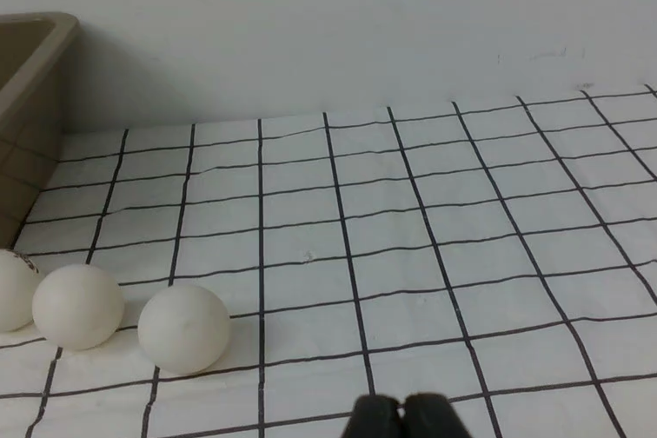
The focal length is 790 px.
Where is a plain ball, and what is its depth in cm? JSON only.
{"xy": [78, 297], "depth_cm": 36.5}
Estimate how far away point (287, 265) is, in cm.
43.0
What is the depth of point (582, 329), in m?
0.37
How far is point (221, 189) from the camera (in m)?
0.51
